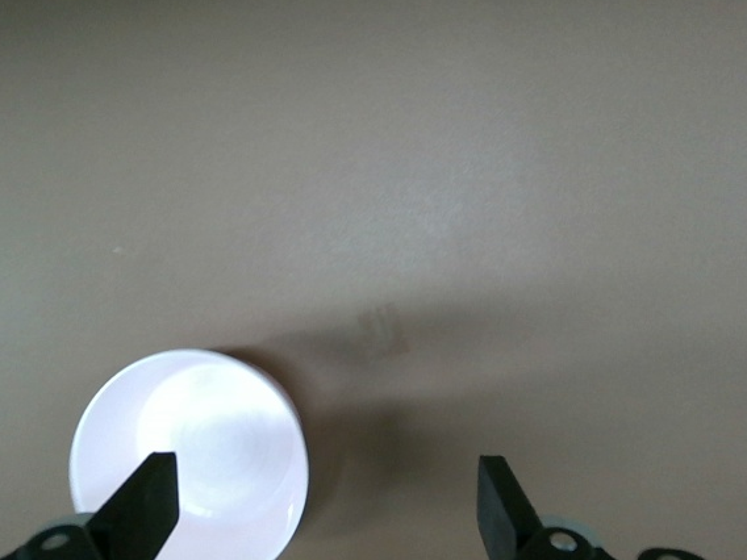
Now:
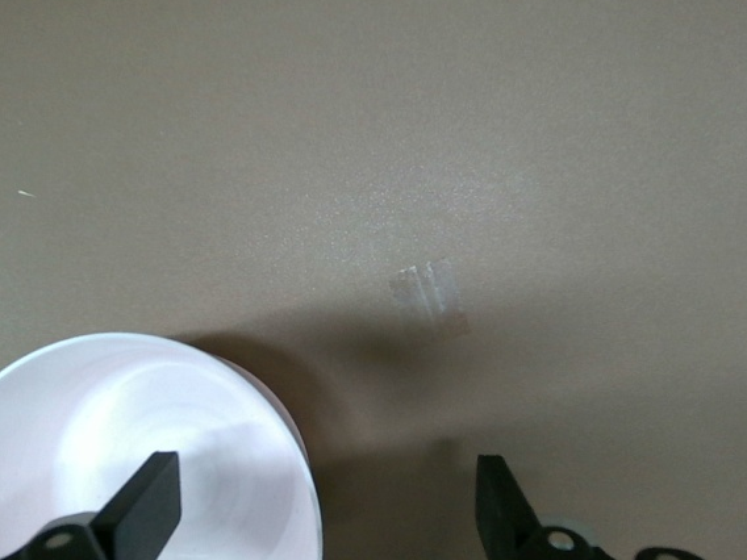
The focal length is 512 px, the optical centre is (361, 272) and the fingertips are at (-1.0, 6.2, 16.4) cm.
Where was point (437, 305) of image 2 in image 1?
[387, 334]
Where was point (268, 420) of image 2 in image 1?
[277, 400]
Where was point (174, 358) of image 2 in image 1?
[214, 362]
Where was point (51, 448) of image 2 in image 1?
[137, 427]
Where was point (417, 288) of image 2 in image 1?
[375, 322]
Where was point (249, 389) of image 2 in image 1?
[264, 381]
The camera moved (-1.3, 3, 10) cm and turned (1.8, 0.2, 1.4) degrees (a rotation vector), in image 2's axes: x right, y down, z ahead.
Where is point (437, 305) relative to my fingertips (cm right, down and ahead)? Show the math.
Match in image 1: (387, 334)
Lens distortion: small
Without the rotation = (387, 334) rotated by (-1.8, -0.2, -1.4) degrees = (387, 350)
Parallax in x = 387 − 437 = -50 px
Pixels from centre = 387 − 361 = 26 px
Depth = (focal length × move right − pixels from centre × move ahead) ÷ parallax = (512 × (-1.3) − 26 × 10) ÷ (-50) = (-665.6 − 260) ÷ (-50) = -925.6 ÷ (-50) = 18.5 cm
Right of the camera = (x − centre x) × depth ÷ focal length = (437 − 361) × 18.5 ÷ 512 = 2.7 cm
Down from the camera = (y − centre y) × depth ÷ focal length = (305 − 272) × 18.5 ÷ 512 = 1.2 cm
Offset = (right, down, depth) − fingertips = (2.7, 1.2, 18.5) − (-1.0, 6.2, 16.4) = (3.7, -5.0, 2.1) cm
Would the fingertips close on that exact spot? no
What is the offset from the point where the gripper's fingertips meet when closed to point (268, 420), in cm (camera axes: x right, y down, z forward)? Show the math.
Match in image 1: (277, 400)
Lens distortion: small, but the point shifts too little to triangulate reliably
Depth by eye ≈ 18.4 cm
Right of the camera = (x − centre x) × depth ÷ focal length = (268 − 361) × 18.4 ÷ 512 = -3.3 cm
Down from the camera = (y − centre y) × depth ÷ focal length = (420 − 272) × 18.4 ÷ 512 = 5.3 cm
Offset = (right, down, depth) − fingertips = (-3.3, 5.3, 18.4) − (-1.0, 6.2, 16.4) = (-2.3, -0.9, 2.0) cm
Would the fingertips close on that exact spot? no
